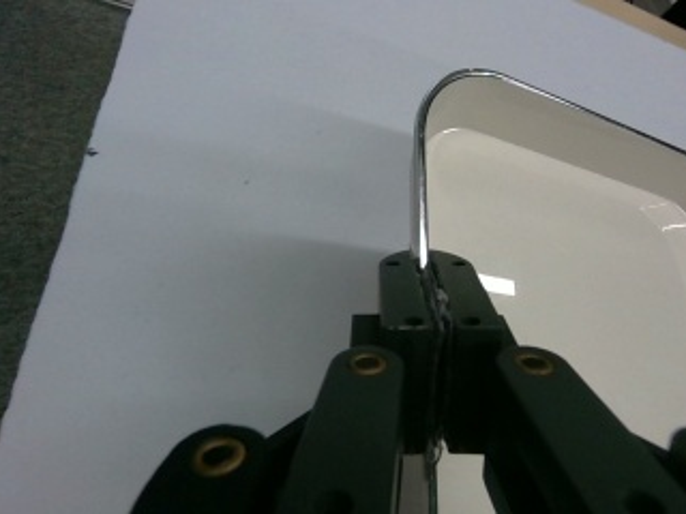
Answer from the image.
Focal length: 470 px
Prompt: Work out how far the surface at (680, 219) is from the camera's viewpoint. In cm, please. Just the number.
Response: 17.5

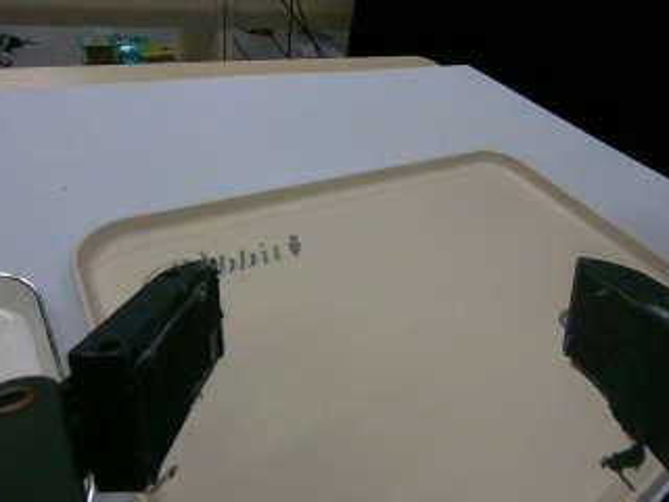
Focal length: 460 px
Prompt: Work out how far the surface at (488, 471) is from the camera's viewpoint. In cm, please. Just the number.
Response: 20.7

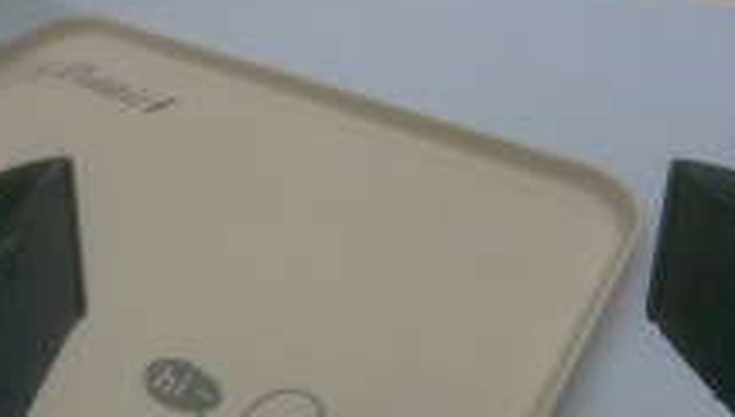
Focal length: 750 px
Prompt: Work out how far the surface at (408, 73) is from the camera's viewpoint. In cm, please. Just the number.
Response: 43.6

